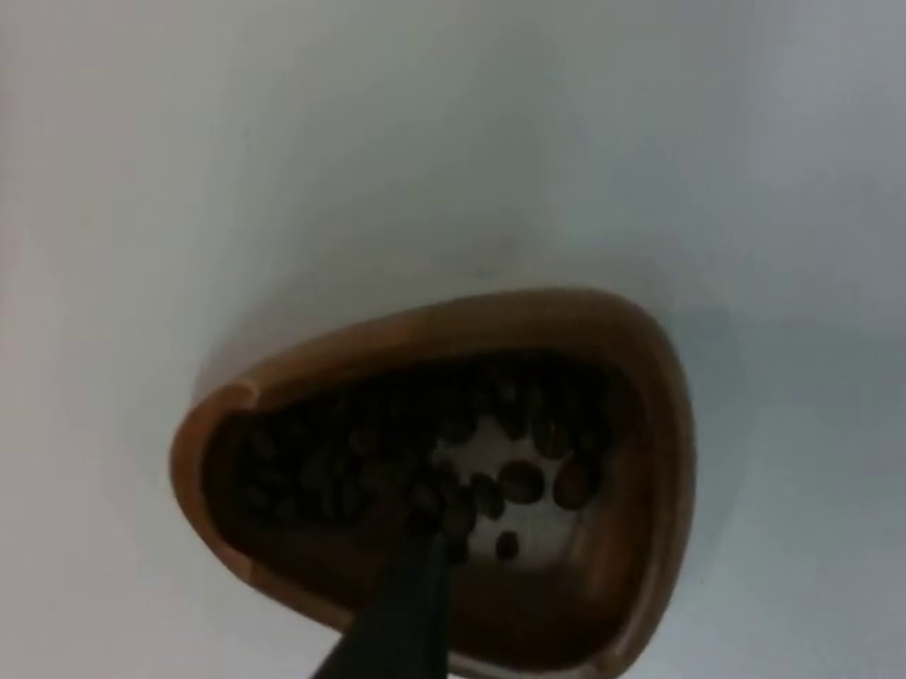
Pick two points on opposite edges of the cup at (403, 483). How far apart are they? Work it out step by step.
Real span ≈ 9.7 cm
Endpoints: (173, 483), (694, 483)
Span in pixels = 694 - 173 = 521 px
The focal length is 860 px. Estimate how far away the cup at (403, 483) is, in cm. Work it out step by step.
Depth = focal length · real span / span in pixels = 860 · 9.7 / 521 = 16.0 cm
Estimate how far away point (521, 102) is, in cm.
16.8
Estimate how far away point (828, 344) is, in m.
0.17
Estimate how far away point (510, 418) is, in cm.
17.3
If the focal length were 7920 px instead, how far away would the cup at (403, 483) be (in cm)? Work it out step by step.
Depth = focal length · real span / span in pixels = 7920 · 9.7 / 521 = 147.5 cm
